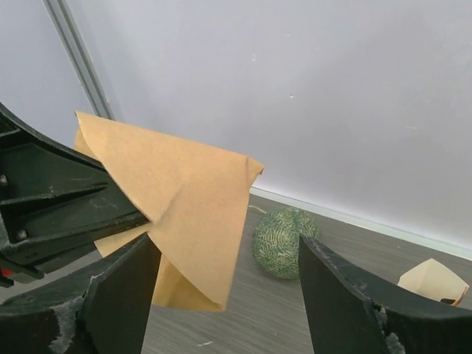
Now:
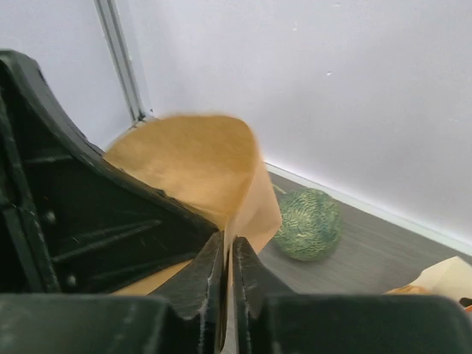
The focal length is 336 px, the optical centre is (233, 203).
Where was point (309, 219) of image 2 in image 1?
[287, 237]
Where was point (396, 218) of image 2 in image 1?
[378, 226]
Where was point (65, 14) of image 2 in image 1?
[39, 68]
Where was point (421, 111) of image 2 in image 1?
[382, 122]
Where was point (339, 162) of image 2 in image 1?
[316, 178]
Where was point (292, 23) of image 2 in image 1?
[251, 53]
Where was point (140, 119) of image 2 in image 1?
hidden
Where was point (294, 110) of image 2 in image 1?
[265, 133]
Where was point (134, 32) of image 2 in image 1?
[108, 75]
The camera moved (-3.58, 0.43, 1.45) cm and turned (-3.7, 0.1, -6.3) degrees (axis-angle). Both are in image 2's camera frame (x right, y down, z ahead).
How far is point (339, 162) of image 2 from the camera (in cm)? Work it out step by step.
Match in image 1: (316, 178)
Lens distortion: small
With the camera's turn undone = (316, 178) rotated by (3.7, -0.1, 6.3) degrees = (319, 165)
Shift in x = 319 - 339 = -20 px
Pixels from centre = 319 - 233 = 86 px
Depth = (focal length * move right - pixels from centre * move ahead) / shift = (336 * (-3.58) - 86 * 1.45) / (-20) = (-1202.88 - 124.7) / (-20) = -1327.58 / (-20) = 66.4 cm
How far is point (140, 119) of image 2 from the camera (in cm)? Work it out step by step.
Match in image 1: hidden, so can't triangulate
Estimated depth: about 89.6 cm
